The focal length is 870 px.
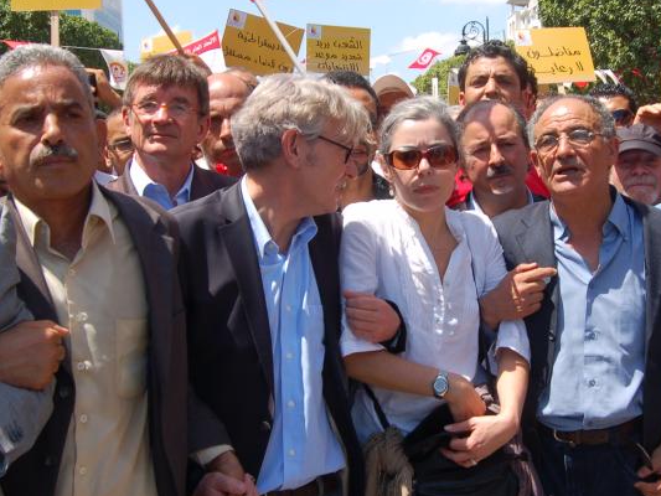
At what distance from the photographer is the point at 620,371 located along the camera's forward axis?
2880mm

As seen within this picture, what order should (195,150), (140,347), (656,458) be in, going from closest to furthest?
(140,347), (656,458), (195,150)

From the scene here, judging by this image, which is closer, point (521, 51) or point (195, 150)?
point (195, 150)

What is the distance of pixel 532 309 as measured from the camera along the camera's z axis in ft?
9.33

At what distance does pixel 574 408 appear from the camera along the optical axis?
2875mm

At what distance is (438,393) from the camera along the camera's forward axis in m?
2.60

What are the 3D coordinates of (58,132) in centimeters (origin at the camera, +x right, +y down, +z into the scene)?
(-69, -30, 232)

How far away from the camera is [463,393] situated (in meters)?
2.63

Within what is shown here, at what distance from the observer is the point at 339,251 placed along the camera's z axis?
279cm

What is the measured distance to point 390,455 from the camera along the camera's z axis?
8.69 feet

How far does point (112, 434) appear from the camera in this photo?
92.7 inches

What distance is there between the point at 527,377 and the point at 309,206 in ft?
3.06

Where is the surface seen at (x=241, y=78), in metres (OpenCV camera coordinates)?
(-0.49, -0.95, 4.94)

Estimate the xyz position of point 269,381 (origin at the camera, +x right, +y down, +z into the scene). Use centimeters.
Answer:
(-17, 38, 251)

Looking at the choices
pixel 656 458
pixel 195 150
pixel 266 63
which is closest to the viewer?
pixel 656 458

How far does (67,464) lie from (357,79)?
3024 millimetres

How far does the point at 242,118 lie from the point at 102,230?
1.82ft

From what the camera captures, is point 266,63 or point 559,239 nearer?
point 559,239

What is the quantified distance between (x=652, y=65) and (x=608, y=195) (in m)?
23.5

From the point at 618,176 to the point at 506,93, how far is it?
94 cm

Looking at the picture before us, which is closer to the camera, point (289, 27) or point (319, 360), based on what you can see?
point (319, 360)

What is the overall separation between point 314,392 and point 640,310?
119 centimetres

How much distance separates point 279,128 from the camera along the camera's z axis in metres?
2.60
